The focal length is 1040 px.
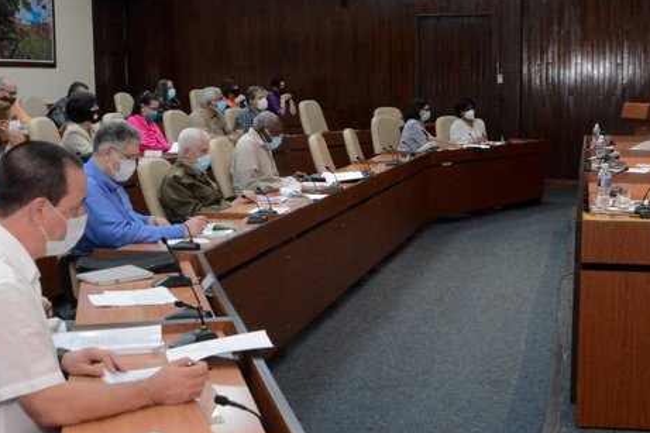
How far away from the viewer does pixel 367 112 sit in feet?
43.5

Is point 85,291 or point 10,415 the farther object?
point 85,291

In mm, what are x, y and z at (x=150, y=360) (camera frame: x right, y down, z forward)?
(-410, 338, 2428)

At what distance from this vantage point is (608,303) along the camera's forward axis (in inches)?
138

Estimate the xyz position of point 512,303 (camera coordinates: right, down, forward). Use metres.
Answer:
(1.10, 0.51, 6.07)

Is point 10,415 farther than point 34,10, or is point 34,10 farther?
point 34,10

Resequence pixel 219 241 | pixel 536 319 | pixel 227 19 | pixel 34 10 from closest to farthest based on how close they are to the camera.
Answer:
pixel 219 241 < pixel 536 319 < pixel 34 10 < pixel 227 19

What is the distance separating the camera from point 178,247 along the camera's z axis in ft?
12.9

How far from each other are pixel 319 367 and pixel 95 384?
268cm

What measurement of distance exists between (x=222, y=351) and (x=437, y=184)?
7.08 metres

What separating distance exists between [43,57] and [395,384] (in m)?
8.19

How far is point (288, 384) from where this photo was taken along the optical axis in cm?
455

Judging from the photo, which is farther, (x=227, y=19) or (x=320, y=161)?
(x=227, y=19)

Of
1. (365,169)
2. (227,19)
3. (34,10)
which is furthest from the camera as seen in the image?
(227,19)

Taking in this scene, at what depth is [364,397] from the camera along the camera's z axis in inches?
171

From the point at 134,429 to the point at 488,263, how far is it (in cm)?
565

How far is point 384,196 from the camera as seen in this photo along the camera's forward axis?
288 inches

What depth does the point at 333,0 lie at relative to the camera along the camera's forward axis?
1327 cm

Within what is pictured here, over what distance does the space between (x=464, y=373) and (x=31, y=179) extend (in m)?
2.88

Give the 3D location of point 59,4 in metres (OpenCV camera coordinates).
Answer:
(-2.98, -2.37, 11.88)

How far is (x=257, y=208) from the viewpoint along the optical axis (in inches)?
206

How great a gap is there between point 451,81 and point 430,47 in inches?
19.6

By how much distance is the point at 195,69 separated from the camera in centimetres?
1391
